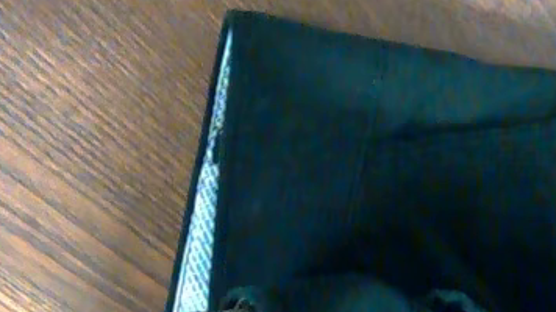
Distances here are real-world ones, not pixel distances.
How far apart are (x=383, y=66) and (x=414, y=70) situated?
0.036 feet

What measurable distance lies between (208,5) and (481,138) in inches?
3.91

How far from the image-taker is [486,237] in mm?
175

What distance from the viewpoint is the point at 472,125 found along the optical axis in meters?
0.17

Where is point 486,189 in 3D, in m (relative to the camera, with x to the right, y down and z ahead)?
(0.072, 0.012, 0.175)

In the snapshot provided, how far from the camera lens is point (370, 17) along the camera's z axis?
16.2cm

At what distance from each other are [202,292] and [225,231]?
19 millimetres

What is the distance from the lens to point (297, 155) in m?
0.16

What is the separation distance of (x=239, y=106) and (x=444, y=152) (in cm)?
7.1

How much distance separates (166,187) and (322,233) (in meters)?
0.05

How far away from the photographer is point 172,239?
0.15 metres

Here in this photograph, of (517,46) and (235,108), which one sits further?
(517,46)

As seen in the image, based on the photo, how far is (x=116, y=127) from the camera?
0.474ft

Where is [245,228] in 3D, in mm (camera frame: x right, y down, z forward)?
(-10, 22, 154)

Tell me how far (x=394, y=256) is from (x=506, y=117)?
0.203 ft

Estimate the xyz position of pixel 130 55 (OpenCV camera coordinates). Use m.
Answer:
(-0.041, -0.028, 0.145)

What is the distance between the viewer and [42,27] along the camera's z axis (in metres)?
0.14

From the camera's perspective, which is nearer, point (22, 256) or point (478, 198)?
point (22, 256)

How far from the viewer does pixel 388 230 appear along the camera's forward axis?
6.57 inches

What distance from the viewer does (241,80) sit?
153 millimetres
